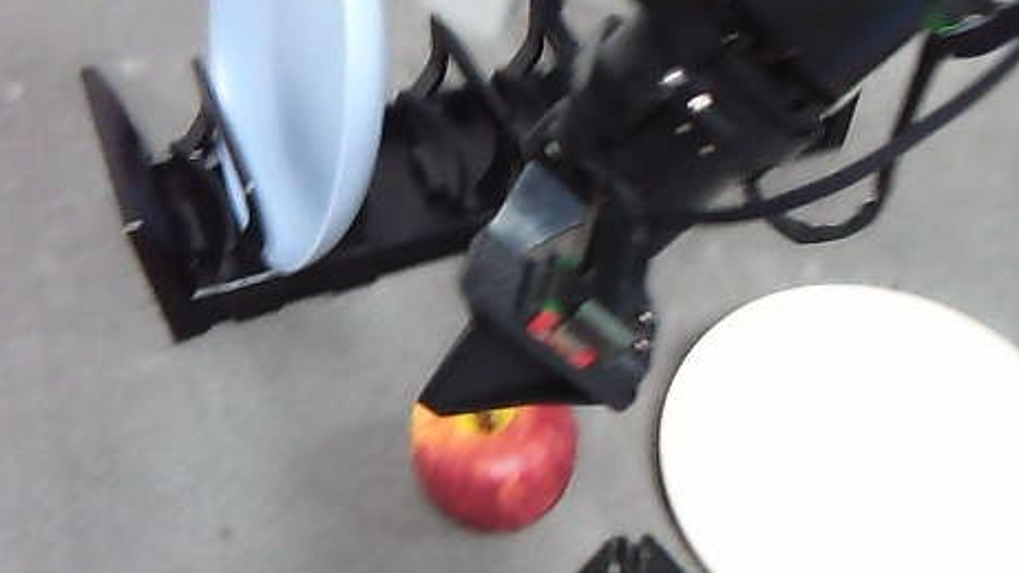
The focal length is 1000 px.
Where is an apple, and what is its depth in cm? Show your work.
Location: (494, 465)
Edge pixels: (414, 466), (573, 468)
Size in pixels = √((573 − 414)² + (468 − 466)²) = 159 px
True size ≈ 6.6 cm
Distance = focal length × true size / size in pixels = 1000 × 6.6 / 159 = 41.5 cm
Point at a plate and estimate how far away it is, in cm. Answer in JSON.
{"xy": [883, 476], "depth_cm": 47.5}
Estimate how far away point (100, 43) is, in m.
0.623
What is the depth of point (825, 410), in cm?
49.6
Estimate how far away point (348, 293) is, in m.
0.524
